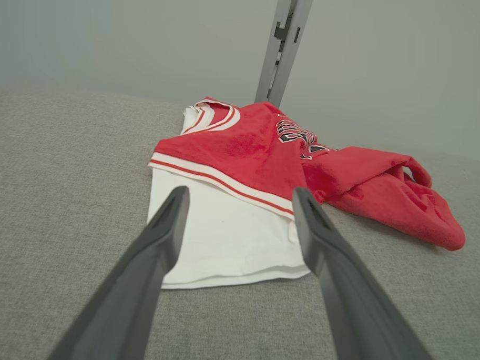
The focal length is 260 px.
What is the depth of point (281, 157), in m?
0.27
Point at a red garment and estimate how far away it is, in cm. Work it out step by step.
Position in the image: (262, 158)
Edge pixels: (190, 126), (462, 229)
Size in the image = sqrt((462 - 190)^2 + (229 - 126)^2) = 291 px
True size: about 30.9 cm
Distance = focal length * true size / size in the image = 260 * 30.9 / 291 = 27.6 cm
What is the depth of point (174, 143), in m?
0.26
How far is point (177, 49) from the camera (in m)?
0.64
